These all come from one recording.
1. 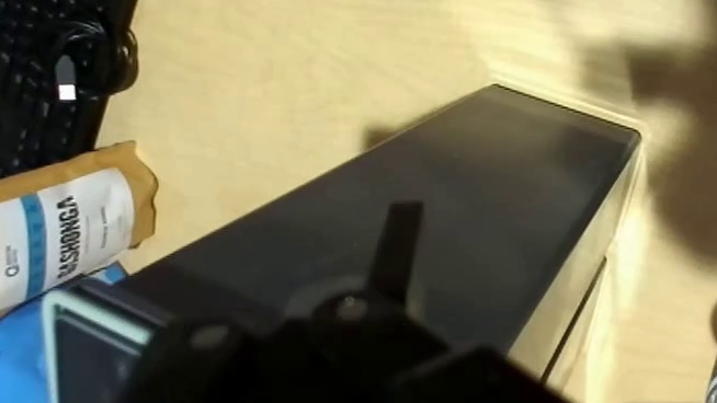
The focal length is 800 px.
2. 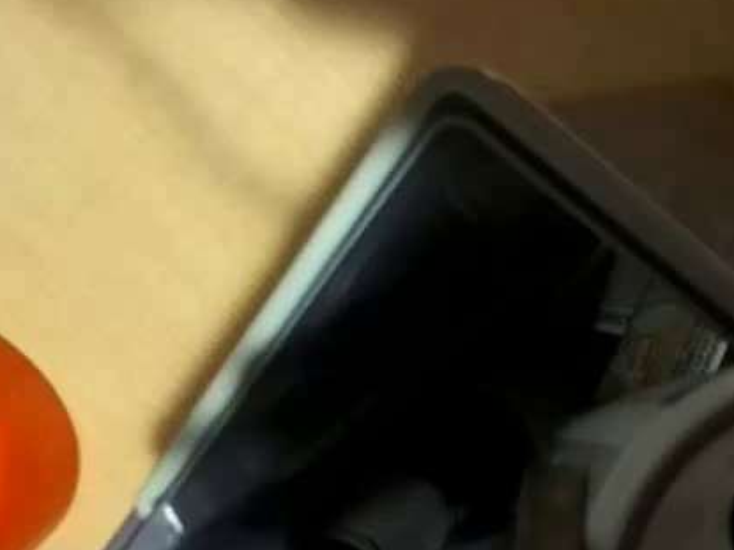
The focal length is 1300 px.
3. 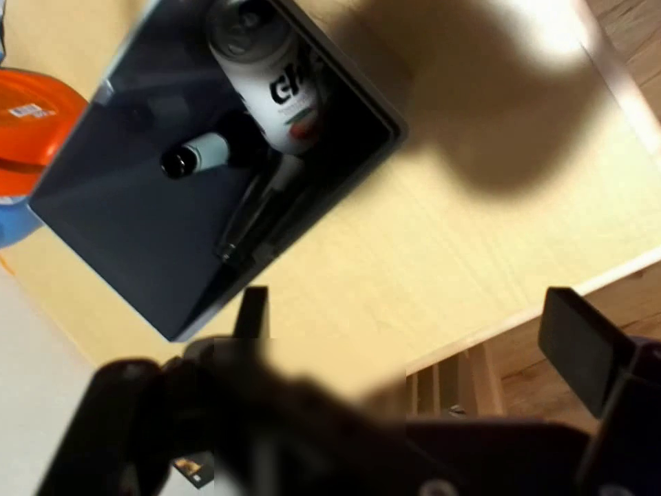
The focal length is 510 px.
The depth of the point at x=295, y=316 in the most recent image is 0.74 metres.
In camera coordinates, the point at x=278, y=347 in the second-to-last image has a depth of 0.25 metres.
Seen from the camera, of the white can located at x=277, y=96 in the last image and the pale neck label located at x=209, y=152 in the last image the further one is the pale neck label.
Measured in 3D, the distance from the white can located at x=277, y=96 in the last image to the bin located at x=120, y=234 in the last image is 0.16 metres.
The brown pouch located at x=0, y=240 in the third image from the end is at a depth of 0.73 metres.
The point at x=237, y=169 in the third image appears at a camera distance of 0.50 metres.
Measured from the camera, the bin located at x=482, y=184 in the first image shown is 0.42 metres away.
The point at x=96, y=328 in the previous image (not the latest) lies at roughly 0.69 metres from the camera.
